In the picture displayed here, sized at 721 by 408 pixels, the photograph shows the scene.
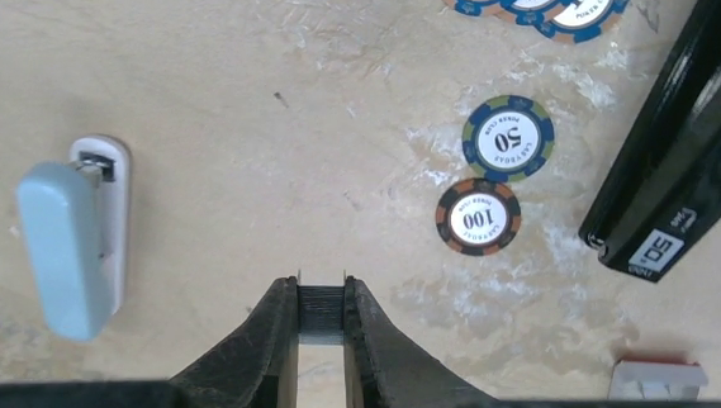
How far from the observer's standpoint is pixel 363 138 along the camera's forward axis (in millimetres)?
261

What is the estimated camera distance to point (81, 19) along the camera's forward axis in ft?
0.833

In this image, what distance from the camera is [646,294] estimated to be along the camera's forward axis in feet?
0.905

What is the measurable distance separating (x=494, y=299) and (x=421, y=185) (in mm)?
73

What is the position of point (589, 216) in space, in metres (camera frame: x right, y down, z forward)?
(0.106, 0.006, 0.261)

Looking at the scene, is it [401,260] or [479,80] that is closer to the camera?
[479,80]

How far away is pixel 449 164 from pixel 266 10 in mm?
108

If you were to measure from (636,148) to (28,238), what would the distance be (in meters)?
0.274

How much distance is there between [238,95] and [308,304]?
149mm

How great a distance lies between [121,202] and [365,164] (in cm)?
12.9

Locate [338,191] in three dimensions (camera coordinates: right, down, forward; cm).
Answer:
(-1.1, -0.6, 27.3)

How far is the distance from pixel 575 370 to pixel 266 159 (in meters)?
0.198

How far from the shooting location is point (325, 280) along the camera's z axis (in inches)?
11.53

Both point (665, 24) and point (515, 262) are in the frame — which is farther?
point (515, 262)

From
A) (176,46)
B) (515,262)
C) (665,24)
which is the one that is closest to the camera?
(665,24)

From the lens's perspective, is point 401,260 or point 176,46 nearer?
point 176,46

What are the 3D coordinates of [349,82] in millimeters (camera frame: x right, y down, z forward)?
(-6, -55, 253)

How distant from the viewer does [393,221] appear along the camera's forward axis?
0.276m

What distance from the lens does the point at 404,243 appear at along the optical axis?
279 millimetres

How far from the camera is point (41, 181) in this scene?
8.98 inches

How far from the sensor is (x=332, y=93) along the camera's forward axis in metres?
0.255

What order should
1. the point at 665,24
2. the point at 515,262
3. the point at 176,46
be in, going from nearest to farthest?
the point at 665,24
the point at 176,46
the point at 515,262

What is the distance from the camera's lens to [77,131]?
0.276m
